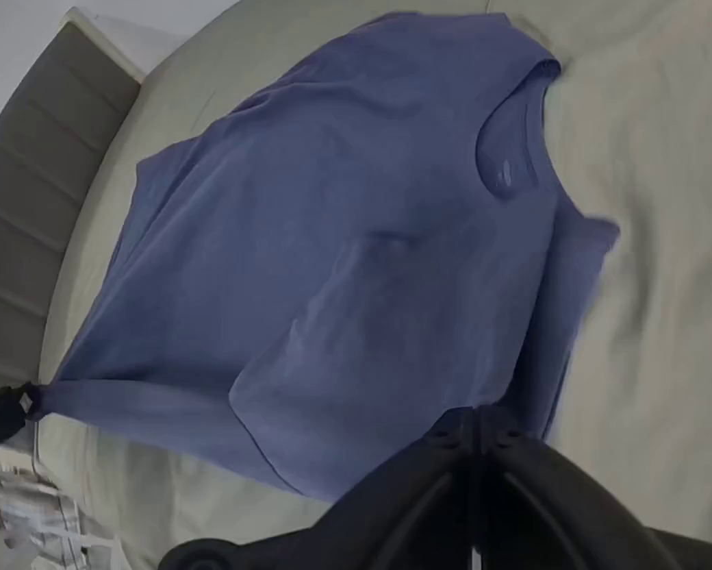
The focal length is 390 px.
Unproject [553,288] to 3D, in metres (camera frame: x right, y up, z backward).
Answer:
(0.112, -0.003, -0.203)

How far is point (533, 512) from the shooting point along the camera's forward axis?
6.3cm

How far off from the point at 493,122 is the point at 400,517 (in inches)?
11.27

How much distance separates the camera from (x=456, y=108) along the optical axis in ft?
0.953

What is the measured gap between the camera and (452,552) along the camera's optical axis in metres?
0.080

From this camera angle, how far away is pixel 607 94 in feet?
0.761

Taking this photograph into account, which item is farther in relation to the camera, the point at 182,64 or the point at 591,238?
the point at 182,64

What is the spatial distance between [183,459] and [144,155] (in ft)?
1.960

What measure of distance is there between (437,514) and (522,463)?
0.022m

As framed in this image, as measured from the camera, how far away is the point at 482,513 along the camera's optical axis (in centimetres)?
8.6

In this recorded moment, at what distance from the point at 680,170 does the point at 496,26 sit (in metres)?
0.229

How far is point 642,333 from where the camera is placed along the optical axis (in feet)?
0.581

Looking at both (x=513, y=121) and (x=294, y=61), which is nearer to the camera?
(x=513, y=121)

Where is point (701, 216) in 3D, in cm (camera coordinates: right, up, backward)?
(21.2, 4.1, -17.1)

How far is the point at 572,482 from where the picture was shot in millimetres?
64

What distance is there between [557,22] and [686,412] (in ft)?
1.175

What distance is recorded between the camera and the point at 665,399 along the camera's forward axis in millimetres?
159

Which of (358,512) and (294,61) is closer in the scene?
(358,512)

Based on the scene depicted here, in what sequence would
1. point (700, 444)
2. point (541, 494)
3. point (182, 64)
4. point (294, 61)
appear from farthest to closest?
point (182, 64) → point (294, 61) → point (700, 444) → point (541, 494)

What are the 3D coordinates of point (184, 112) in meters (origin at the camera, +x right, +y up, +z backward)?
(-0.344, 0.308, -0.663)

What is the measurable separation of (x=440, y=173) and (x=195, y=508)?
1.220 feet

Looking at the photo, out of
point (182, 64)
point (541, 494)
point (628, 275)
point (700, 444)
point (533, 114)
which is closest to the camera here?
point (541, 494)

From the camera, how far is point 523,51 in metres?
0.274
